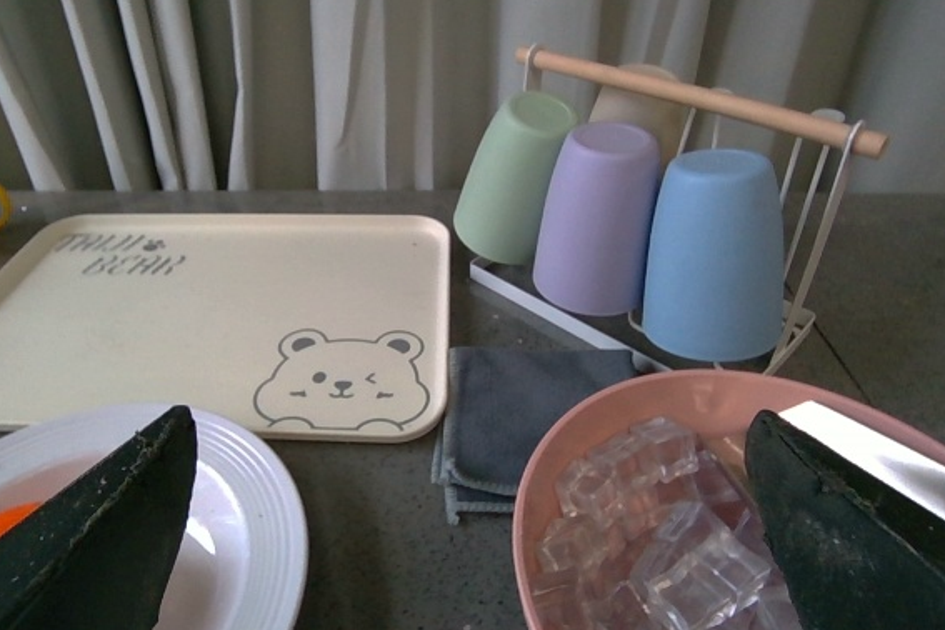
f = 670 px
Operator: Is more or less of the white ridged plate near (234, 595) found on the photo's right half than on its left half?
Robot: less
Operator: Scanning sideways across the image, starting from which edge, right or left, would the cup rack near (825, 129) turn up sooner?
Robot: right
